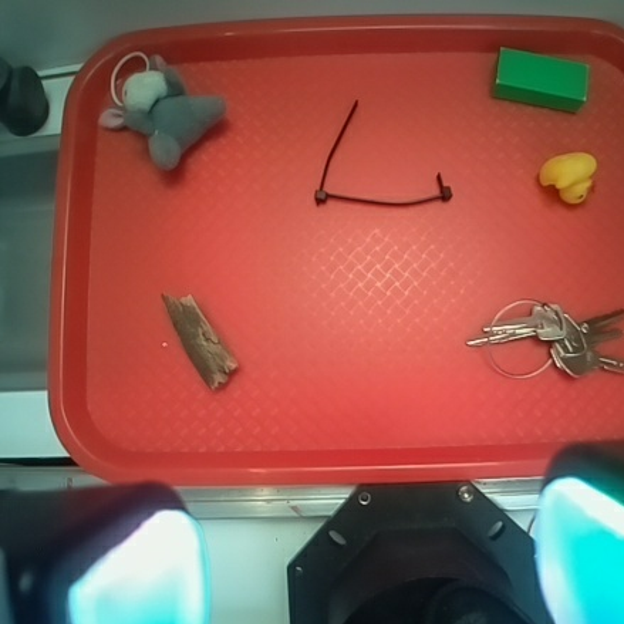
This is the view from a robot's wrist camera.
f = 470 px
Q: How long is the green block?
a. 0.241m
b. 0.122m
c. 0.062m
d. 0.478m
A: c
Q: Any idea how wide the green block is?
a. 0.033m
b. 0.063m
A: a
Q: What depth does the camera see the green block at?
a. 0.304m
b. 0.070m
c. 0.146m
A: a
